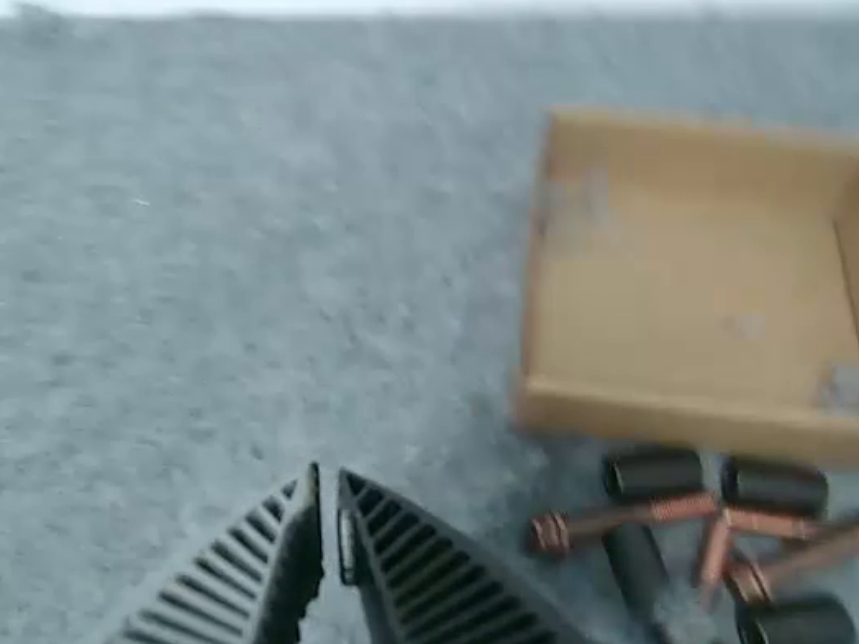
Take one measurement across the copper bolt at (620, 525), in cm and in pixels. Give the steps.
Real size ≈ 7.0 cm
Edges: (528, 537), (714, 513)
Size in pixels = √((714 − 528)² + (537 − 513)²) = 188 px
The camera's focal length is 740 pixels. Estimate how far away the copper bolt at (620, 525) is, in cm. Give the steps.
Distance from the camera = focal length × real size ÷ size in pixels = 740 × 7.0 ÷ 188 = 27.6 cm
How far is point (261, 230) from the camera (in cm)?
35.7
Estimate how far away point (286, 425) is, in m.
0.30
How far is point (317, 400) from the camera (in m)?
0.31
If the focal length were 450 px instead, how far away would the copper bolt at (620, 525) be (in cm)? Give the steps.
Distance from the camera = focal length × real size ÷ size in pixels = 450 × 7.0 ÷ 188 = 16.8 cm
